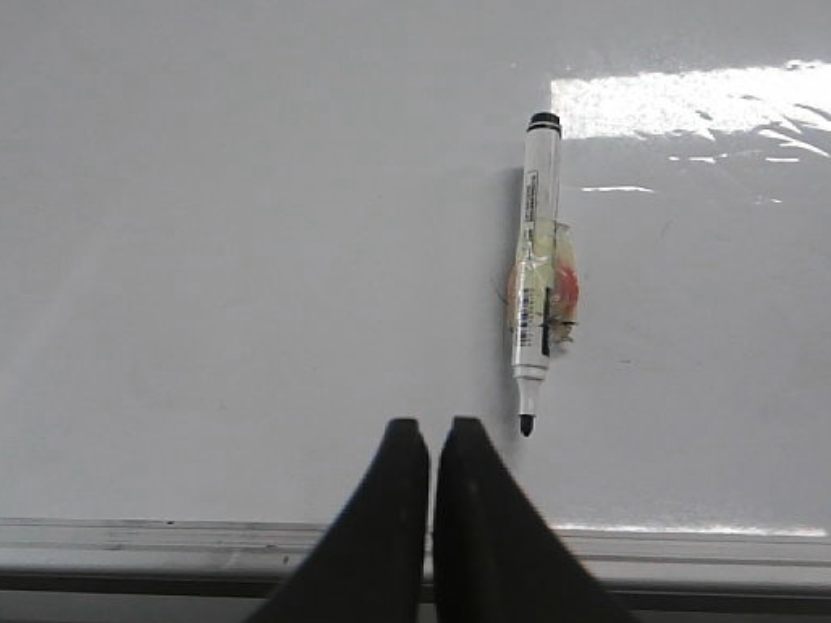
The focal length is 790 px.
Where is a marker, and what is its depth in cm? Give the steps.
Pixel: (535, 248)
Edge pixels: (524, 436), (544, 113)
Size in the image = √((544 − 524)² + (436 − 113)²) = 324 px
Real size ≈ 14.1 cm
Depth = focal length × real size ÷ size in the image = 790 × 14.1 ÷ 324 = 34.4 cm
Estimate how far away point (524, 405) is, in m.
0.311
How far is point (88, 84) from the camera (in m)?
0.399
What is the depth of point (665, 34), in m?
0.397
